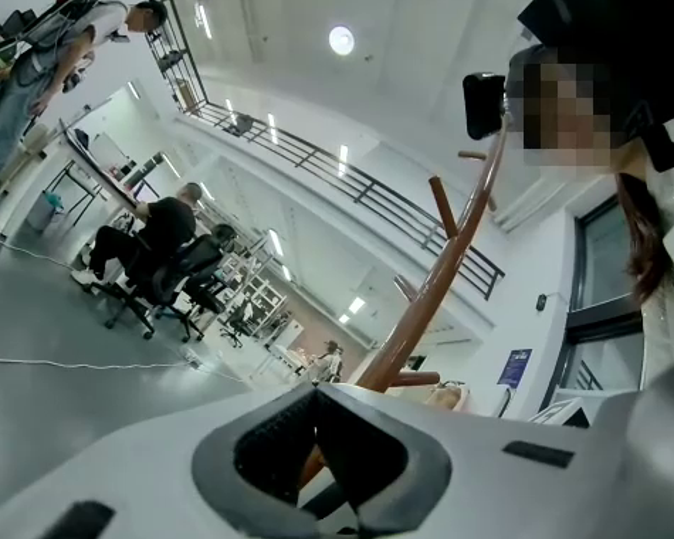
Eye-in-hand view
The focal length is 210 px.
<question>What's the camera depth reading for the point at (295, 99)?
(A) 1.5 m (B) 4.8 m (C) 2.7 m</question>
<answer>B</answer>
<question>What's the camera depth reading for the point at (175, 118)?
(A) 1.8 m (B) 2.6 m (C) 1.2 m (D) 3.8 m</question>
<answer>D</answer>
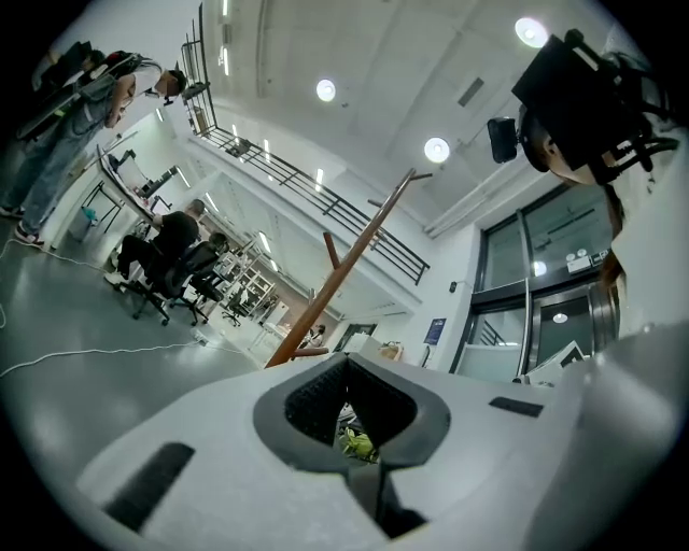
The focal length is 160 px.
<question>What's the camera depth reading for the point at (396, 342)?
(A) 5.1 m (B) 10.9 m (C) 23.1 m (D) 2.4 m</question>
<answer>D</answer>
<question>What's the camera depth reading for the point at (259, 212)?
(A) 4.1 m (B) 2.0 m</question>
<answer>A</answer>
